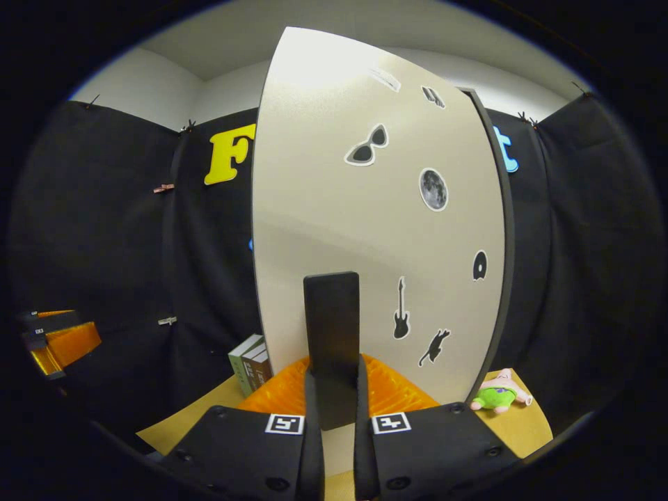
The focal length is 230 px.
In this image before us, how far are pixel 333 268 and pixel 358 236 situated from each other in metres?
0.030

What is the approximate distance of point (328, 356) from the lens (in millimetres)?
110

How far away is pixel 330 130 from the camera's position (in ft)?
0.461

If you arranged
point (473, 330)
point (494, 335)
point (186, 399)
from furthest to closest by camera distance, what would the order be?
point (186, 399) → point (494, 335) → point (473, 330)

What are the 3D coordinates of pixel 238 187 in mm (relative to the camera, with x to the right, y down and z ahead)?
(-405, -305, 856)

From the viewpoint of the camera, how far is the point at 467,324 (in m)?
0.247

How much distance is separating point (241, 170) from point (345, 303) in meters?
0.940

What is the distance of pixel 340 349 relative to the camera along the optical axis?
0.367 feet

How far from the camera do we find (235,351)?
50.0cm

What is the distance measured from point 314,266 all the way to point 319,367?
0.070 meters

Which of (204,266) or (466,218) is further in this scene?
(204,266)

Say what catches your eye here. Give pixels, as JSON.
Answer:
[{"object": "door", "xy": [369, 222]}]

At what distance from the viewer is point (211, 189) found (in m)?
0.862

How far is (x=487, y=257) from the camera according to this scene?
257 mm

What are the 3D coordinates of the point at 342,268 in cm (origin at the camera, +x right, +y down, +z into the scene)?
(0.5, 1.3, 14.6)

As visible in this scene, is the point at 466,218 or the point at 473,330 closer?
the point at 466,218

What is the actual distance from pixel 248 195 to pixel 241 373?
2.441 feet

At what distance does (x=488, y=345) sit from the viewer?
294 millimetres
